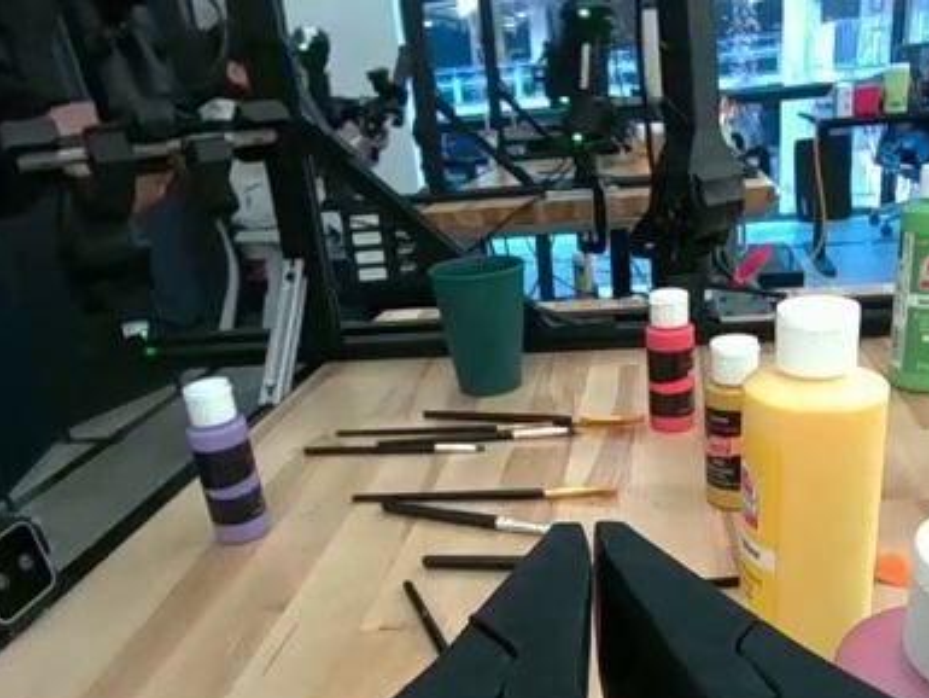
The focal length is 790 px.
> If this photo were cut into a left photo and a right photo, which one, left or right, would the tall yellow bottle at (814,399) mostly fit into?
right
> If the photo were cut vertically halfway between the purple bottle at (220,431) and the tall yellow bottle at (814,399), would the purple bottle at (220,431) be on the left or right piece?
left
